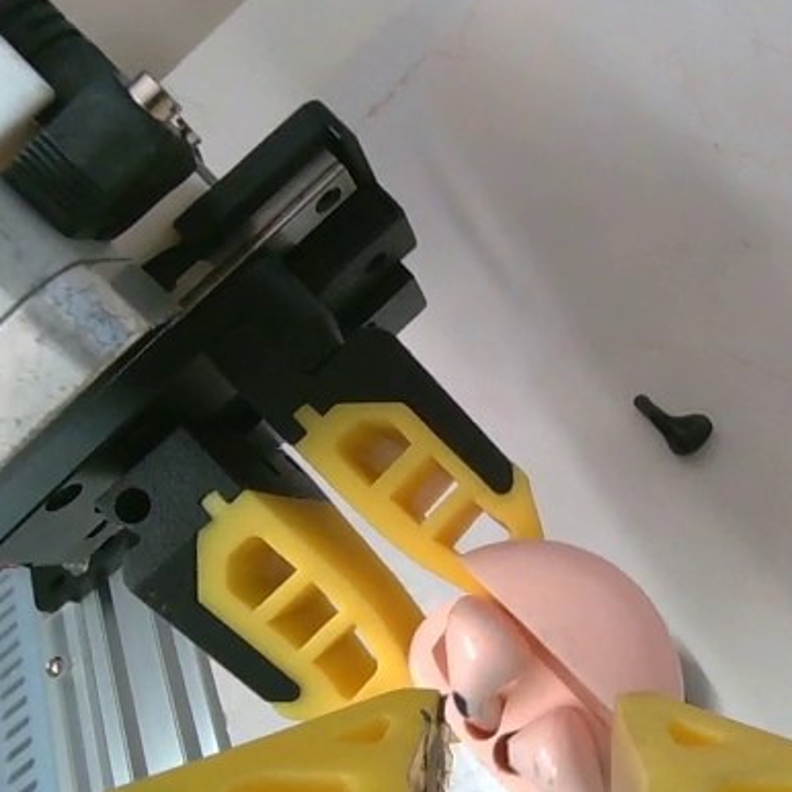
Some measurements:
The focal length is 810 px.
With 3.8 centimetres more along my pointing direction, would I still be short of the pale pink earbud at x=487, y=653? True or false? false
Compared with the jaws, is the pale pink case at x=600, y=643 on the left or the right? Right.
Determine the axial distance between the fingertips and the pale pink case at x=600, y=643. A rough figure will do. Something like 3 centimetres.
